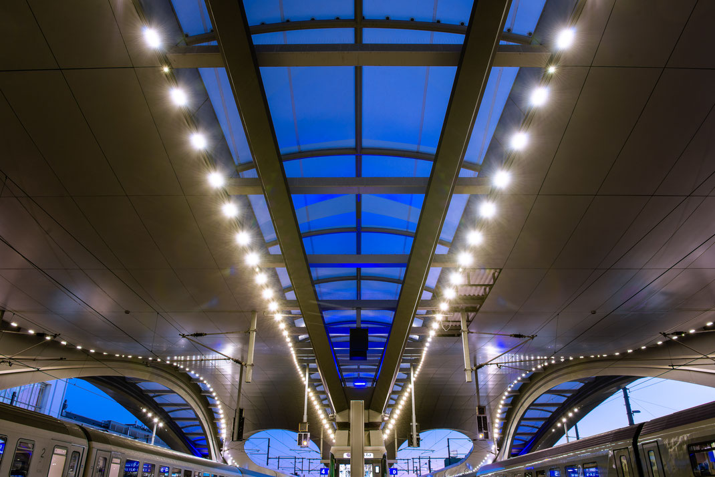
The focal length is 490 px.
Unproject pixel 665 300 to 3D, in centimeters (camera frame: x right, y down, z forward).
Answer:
(1292, 260, 2047)

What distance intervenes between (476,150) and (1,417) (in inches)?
482

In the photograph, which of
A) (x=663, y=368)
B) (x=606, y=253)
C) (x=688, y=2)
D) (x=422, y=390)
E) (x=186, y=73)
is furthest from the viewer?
(x=422, y=390)

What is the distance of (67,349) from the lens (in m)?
28.2

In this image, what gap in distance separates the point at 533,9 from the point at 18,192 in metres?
12.9

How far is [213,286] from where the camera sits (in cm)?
1941

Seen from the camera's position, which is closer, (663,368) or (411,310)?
(411,310)

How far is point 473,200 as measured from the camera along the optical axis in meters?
15.1

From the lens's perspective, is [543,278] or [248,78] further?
[543,278]

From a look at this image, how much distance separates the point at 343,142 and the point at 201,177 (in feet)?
12.9

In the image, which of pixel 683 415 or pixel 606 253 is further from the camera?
pixel 606 253

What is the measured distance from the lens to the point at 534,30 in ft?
31.0

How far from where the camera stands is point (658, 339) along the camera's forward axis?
26.6 m

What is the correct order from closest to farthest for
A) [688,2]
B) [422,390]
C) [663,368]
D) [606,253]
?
[688,2], [606,253], [663,368], [422,390]

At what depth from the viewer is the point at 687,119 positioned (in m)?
10.4

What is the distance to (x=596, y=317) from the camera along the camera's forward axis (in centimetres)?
2289

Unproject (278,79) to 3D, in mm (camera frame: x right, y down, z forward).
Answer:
(-1796, -3645, 11148)

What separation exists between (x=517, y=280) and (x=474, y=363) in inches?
580

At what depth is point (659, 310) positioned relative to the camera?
71.6ft

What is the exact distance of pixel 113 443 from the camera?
45.1ft

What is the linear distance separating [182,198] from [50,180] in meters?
3.13

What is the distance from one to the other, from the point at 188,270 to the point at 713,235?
57.0 ft

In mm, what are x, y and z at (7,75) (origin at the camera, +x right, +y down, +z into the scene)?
(-6566, -3066, 9148)
